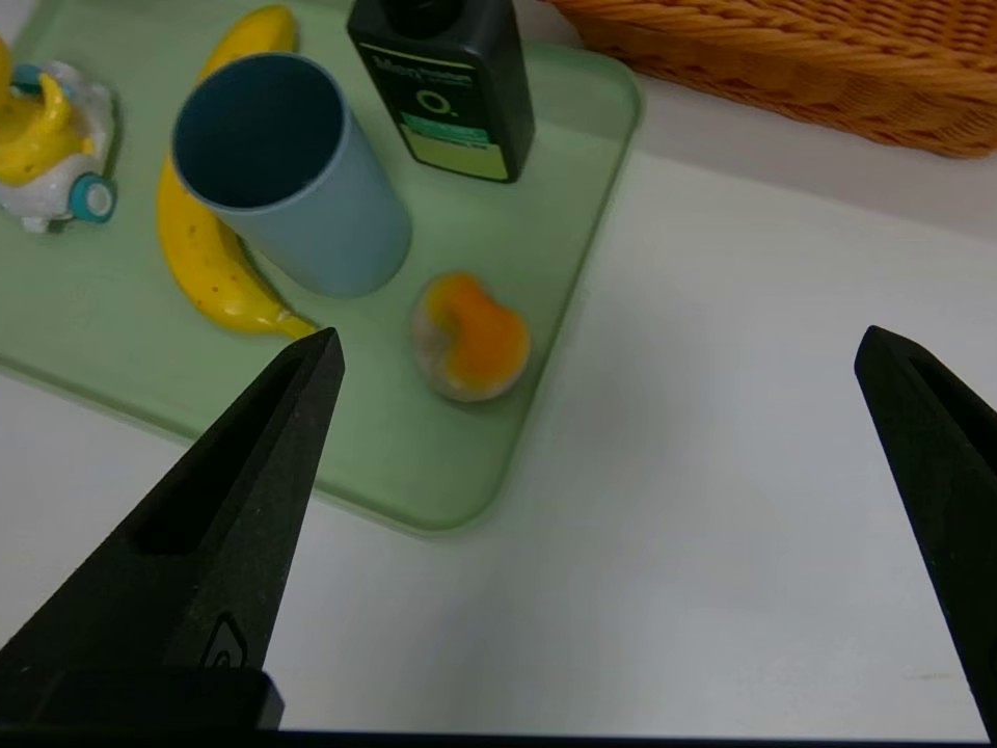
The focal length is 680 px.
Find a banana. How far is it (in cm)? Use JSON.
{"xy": [217, 278], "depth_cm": 32.7}
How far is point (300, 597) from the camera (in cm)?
31.6
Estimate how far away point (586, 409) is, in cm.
32.8
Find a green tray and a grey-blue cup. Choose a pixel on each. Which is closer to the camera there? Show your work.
Green tray: at (60, 304), depth ≈ 36.6 cm
Grey-blue cup: at (277, 167), depth ≈ 31.9 cm
Depths: 31.9 < 36.6
Answer: grey-blue cup
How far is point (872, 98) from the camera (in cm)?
30.8
